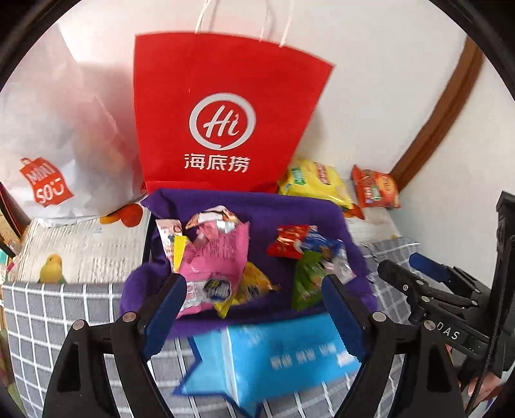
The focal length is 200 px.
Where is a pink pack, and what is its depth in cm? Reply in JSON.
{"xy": [211, 269], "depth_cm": 18.5}
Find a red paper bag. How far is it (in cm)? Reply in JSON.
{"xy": [226, 106], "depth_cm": 20.7}
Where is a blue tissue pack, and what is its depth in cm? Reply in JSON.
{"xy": [247, 365], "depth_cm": 15.5}
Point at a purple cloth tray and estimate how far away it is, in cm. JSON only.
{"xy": [267, 211], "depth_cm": 34.3}
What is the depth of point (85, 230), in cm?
24.1
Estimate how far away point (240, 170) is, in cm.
29.2
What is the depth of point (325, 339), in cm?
18.4
